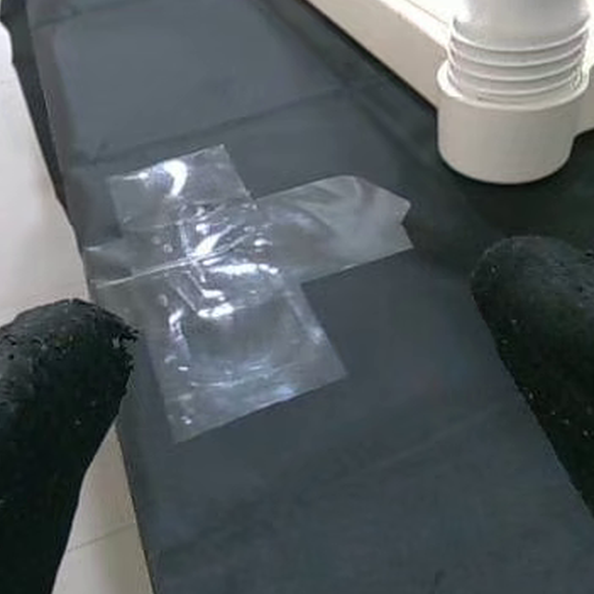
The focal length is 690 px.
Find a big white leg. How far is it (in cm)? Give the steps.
Location: (513, 78)
Opposite edges: (461, 9), (588, 16)
Apparent span = √((588 − 461)² + (16 − 9)²) = 127 px
Actual span ≈ 4.4 cm
Distance from the camera = focal length × actual span / apparent span = 690 × 4.4 / 127 = 23.9 cm
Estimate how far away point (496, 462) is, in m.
0.18
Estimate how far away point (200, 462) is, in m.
0.19
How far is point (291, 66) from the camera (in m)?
0.38
